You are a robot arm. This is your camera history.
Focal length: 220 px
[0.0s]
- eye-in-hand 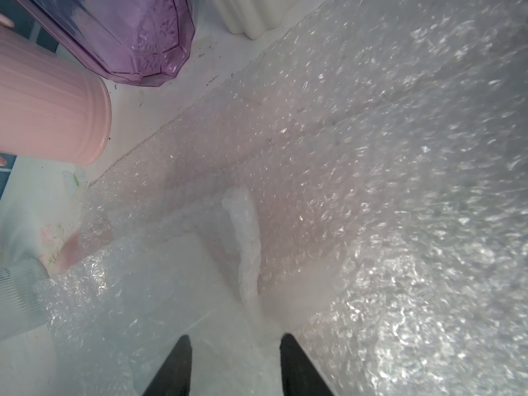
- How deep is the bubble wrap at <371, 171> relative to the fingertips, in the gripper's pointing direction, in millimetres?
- 58 mm
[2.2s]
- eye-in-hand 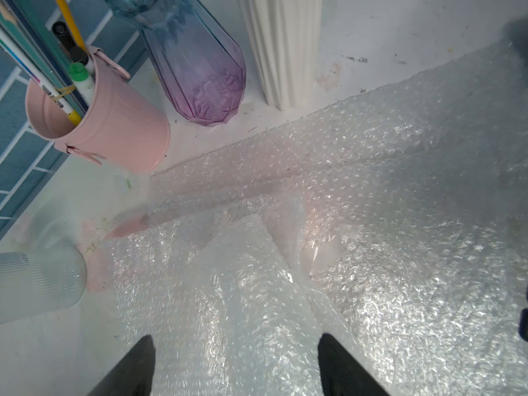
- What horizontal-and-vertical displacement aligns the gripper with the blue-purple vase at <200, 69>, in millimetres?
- 34 mm to the left, then 103 mm up
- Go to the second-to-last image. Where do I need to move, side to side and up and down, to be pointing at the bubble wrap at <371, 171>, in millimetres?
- 76 mm to the right, then 49 mm up
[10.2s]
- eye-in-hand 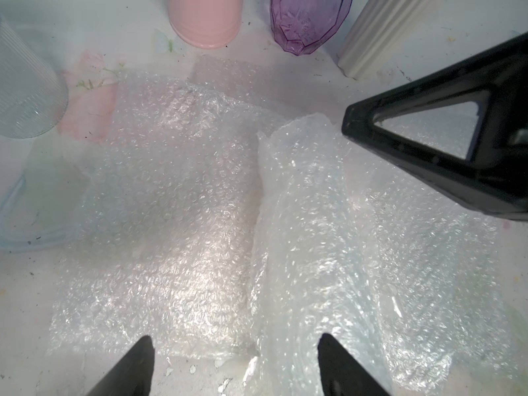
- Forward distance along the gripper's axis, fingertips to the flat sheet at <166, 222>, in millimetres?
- 142 mm
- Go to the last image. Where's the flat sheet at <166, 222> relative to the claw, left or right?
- Left
